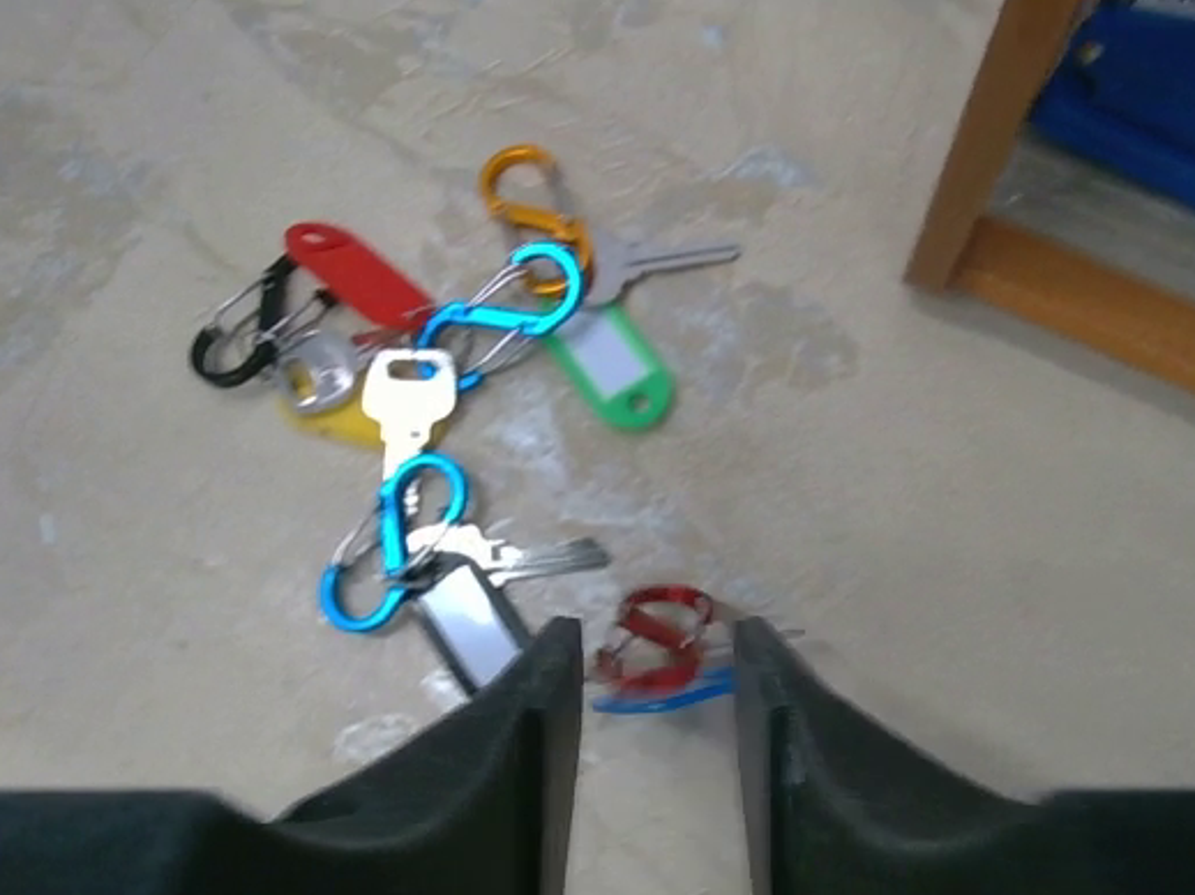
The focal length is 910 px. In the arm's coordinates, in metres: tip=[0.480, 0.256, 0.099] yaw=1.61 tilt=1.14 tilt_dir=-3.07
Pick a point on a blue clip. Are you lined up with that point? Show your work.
Blue clip: pixel (388, 515)
Going straight down, the gripper lands at: (686, 682)
Error right in the image ~ -0.076 m
Error up in the image ~ 0.043 m
Image right, in the arm's axes = (cos(yaw), sin(yaw)) = (cos(1.61), sin(1.61)) = (-0.039, 0.999)
Image up, in the arm's axes = (-sin(yaw), cos(yaw)) = (-0.999, -0.039)
Move = error right * image right + error up * image up = -0.076 * (-0.039, 0.999) + 0.043 * (-0.999, -0.039) = (-0.040, -0.078) m
Goal = tip + move = (0.480, 0.256) + (-0.040, -0.078) = (0.440, 0.178) m
Length of the move = sqrt((-0.040)**2 + (-0.078)**2) = 0.088 m
Lined up (within 0.02 m)? 0.088 >= 0.02, so no
